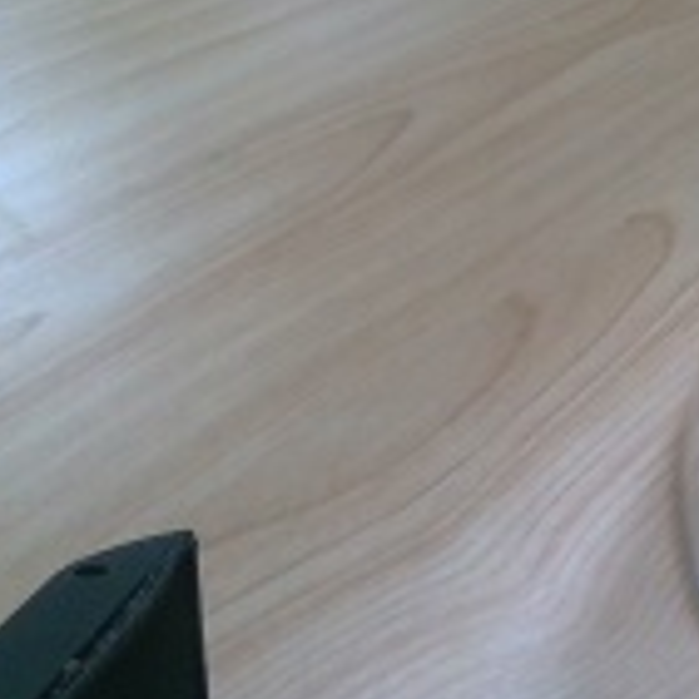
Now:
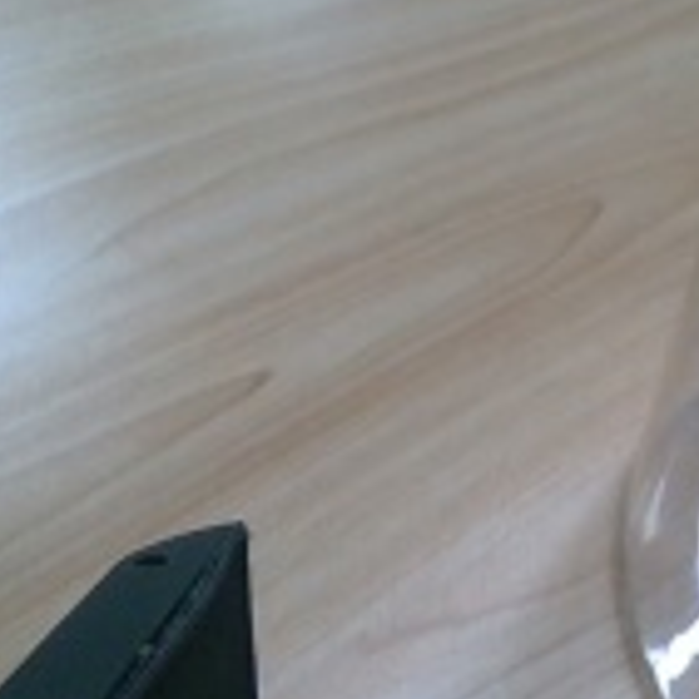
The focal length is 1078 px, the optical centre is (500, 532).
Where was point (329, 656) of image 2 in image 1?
hidden
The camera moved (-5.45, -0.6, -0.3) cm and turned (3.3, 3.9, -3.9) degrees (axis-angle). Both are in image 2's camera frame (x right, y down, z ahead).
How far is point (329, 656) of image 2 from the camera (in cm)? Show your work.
In image 1: hidden, so can't triangulate
Estimated depth ≈ 16.9 cm
